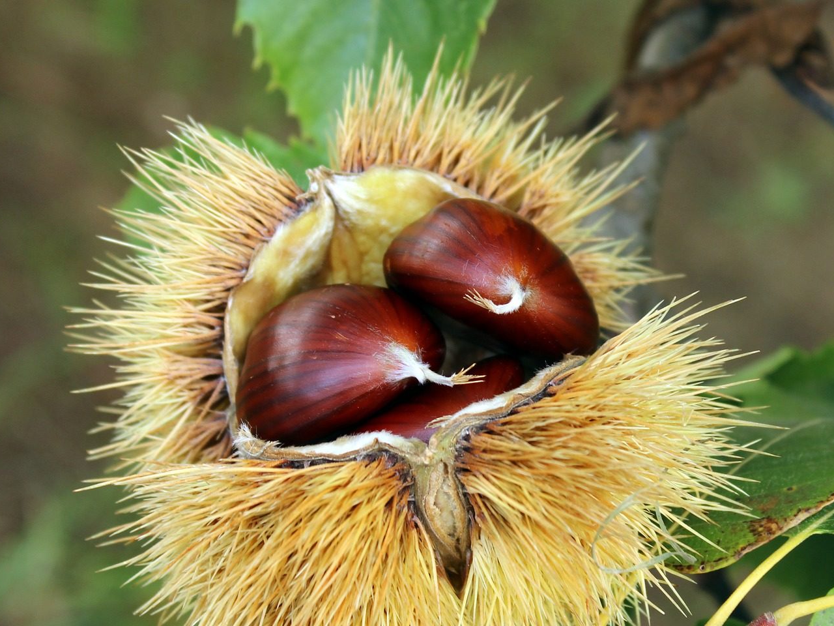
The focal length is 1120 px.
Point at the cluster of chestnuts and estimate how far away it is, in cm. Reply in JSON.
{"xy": [401, 336], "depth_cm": 14.5}
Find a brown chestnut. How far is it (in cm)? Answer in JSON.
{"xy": [335, 362], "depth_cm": 14.0}
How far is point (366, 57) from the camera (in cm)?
18.2
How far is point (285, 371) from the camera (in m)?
0.141
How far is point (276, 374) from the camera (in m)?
0.142
